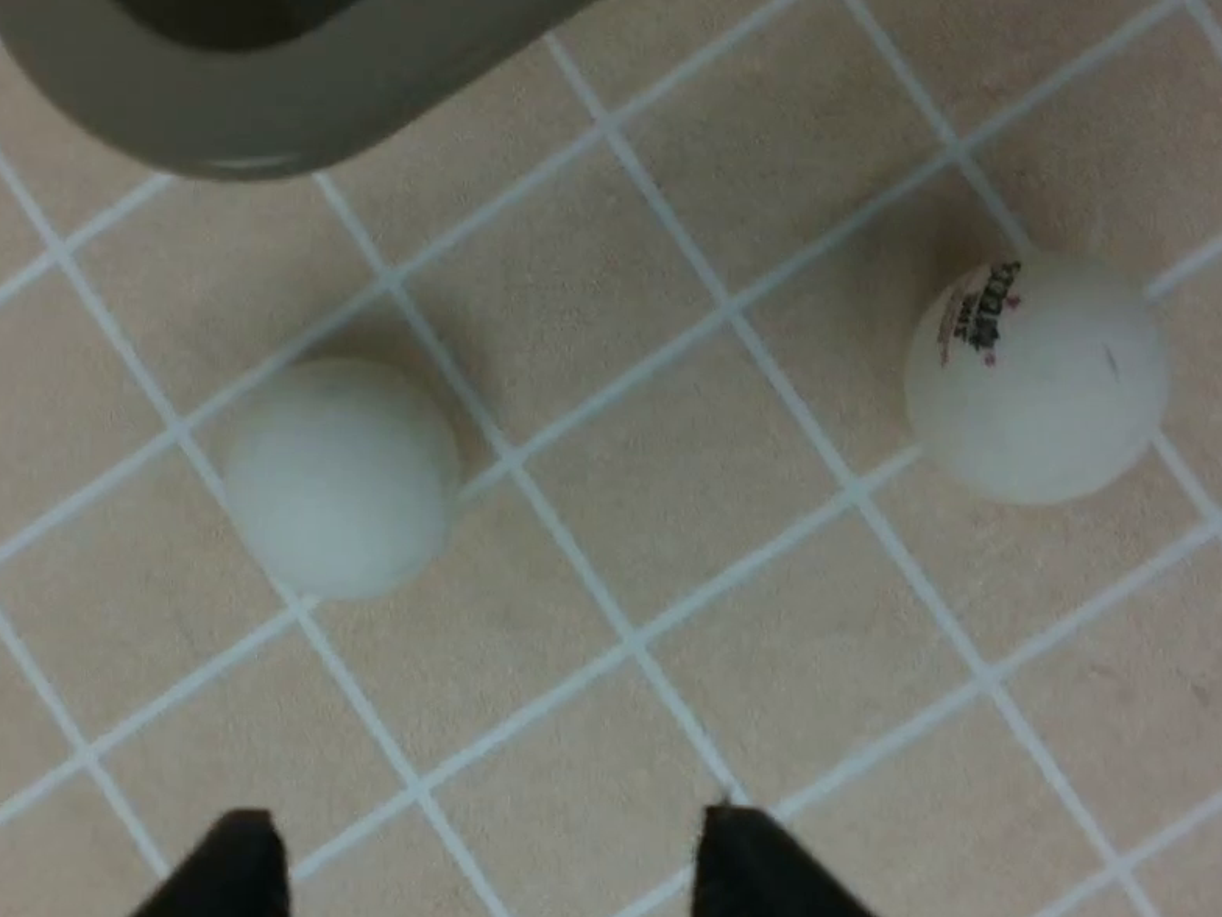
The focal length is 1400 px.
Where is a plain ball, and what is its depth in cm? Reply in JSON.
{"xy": [340, 476], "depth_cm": 22.0}
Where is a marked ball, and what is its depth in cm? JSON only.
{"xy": [1035, 379], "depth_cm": 21.1}
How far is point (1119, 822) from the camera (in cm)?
24.7
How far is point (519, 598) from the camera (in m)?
0.253
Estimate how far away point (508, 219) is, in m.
0.253
